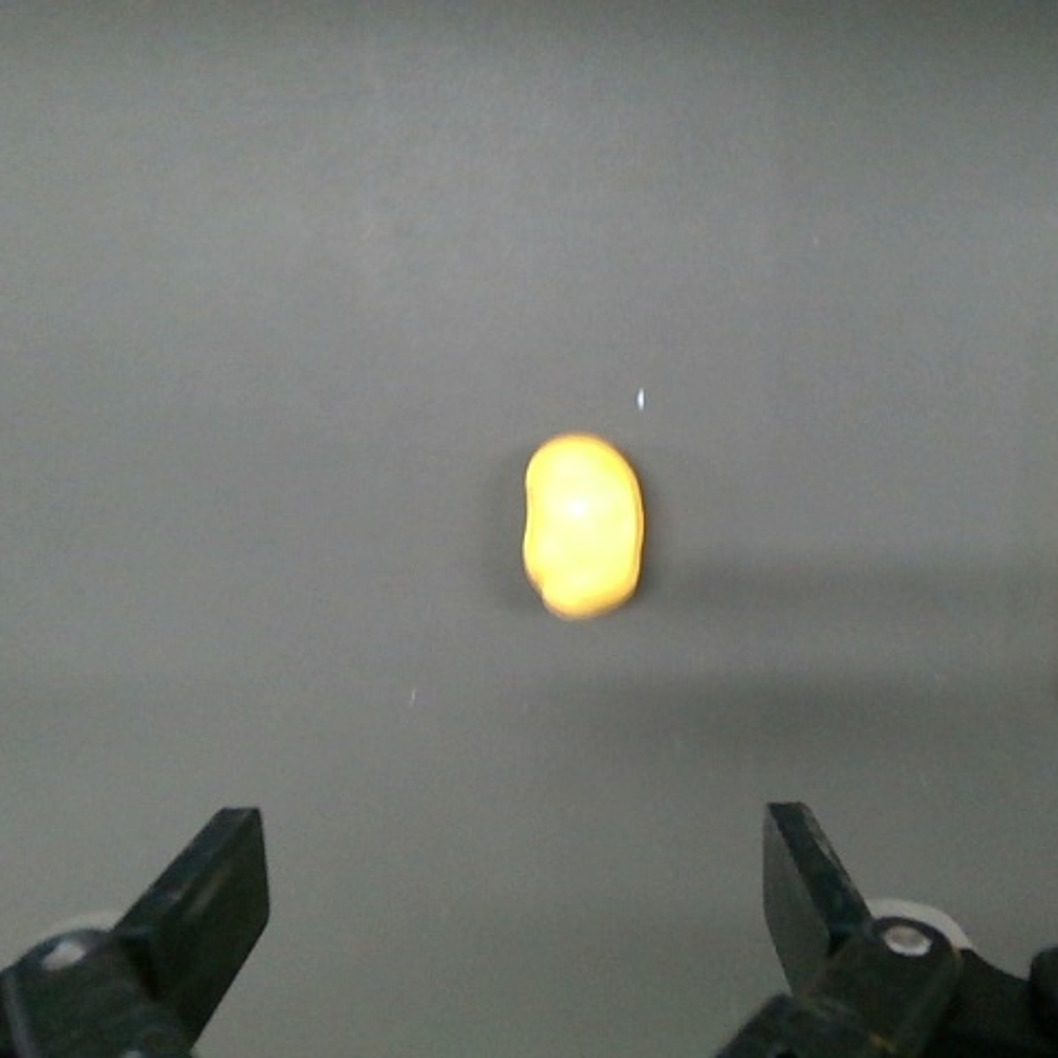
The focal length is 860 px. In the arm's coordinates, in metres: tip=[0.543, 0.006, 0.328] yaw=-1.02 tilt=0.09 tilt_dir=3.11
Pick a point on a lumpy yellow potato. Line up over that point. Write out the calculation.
Lumpy yellow potato: pixel (580, 549)
Going straight down, the gripper lands at: (579, 569)
Offset right in the picture ~ 0.002 m
Offset up in the picture ~ 0.011 m
Picture right, in the arm's axes = (cos(yaw), sin(yaw)) = (cos(-1.02), sin(-1.02)) = (0.523, -0.852)
Picture up, in the arm's axes = (-sin(yaw), cos(yaw)) = (0.852, 0.523)
Move = offset right * picture right + offset up * picture up = 0.002 * (0.523, -0.852) + 0.011 * (0.852, 0.523) = (0.010, 0.004) m
Target = tip + move = (0.543, 0.006) + (0.010, 0.004) = (0.553, 0.010) m
Distance to move = sqrt(0.010**2 + 0.004**2) = 0.011 m
Lined up before moving (within 0.02 m)? 0.011 < 0.02, so yes
